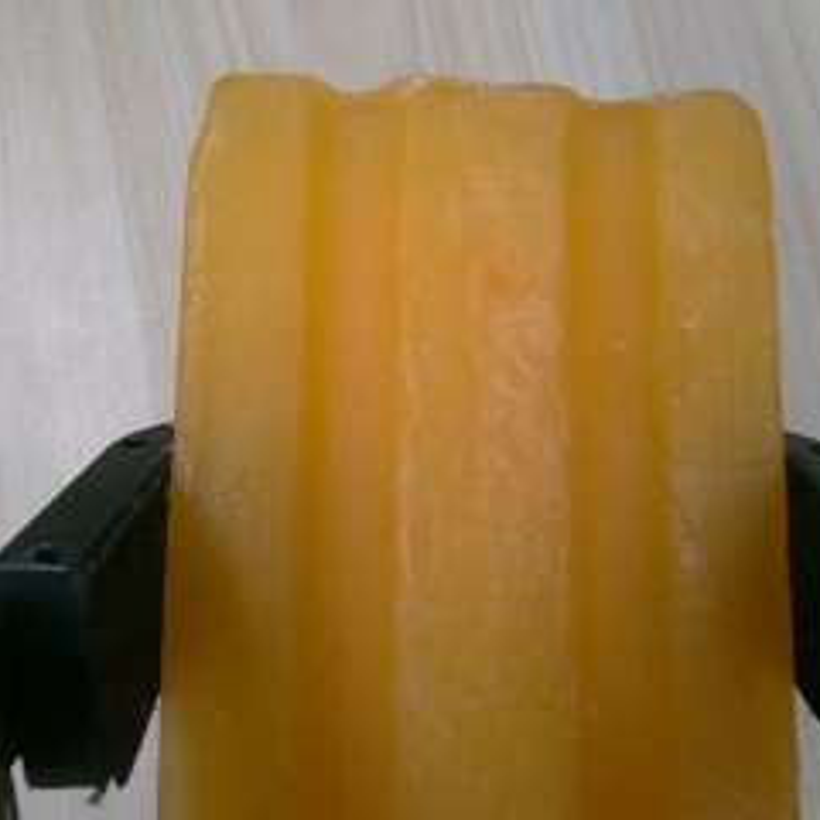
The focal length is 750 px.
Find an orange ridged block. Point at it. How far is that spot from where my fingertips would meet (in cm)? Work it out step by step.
Where the fingertips would meet: at (450, 452), depth ≈ 11.2 cm
Orange ridged block: at (480, 606), depth ≈ 7.6 cm
Ahead = object depth − fingertip depth = 7.6 − 11.2 = -3.6 cm
Right of the fingertips ≈ 0.0 cm
Down from the fingertips ≈ 1.4 cm
Distance = √(ahead² + right² + down²) = √((-3.6)² + 0.0² + 1.4²) = 3.9 cm
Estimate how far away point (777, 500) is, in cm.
8.0
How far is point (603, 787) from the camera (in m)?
0.075
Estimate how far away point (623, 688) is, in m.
0.076
